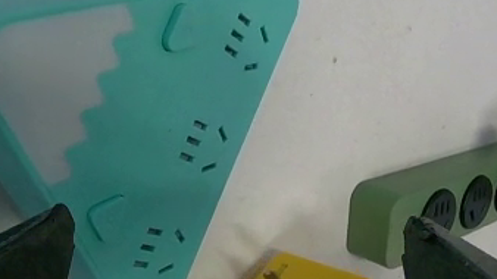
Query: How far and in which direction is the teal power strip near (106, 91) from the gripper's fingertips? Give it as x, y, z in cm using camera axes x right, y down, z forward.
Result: (-4.0, -3.8, 2.3)
